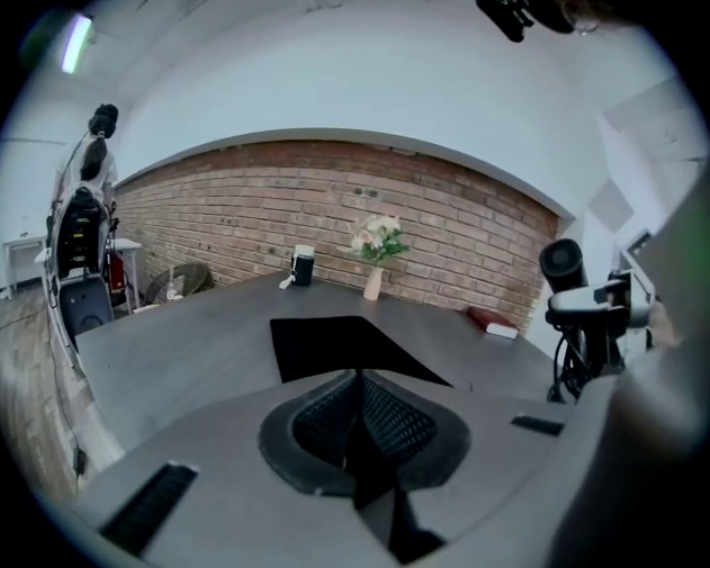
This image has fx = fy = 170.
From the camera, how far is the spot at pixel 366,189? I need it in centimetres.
72.2 cm

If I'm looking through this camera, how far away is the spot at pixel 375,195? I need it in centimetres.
72.2 cm

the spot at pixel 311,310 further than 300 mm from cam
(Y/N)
Y

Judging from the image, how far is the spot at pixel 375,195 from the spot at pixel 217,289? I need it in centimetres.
72.6 cm

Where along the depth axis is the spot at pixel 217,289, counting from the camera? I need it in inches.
17.4 in

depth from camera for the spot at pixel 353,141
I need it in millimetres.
637 mm

